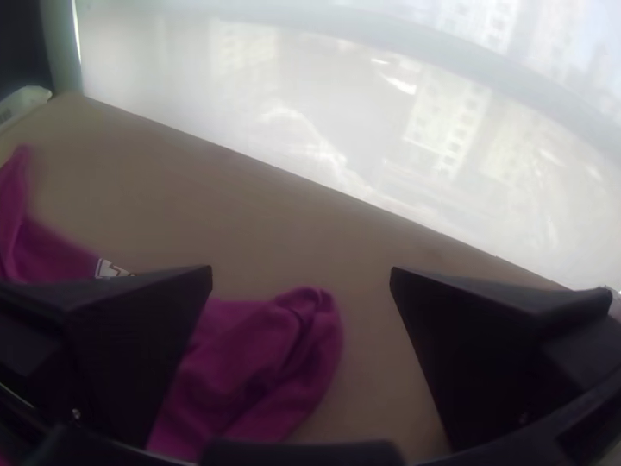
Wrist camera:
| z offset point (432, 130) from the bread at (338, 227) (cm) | not in view |
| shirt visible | YES |
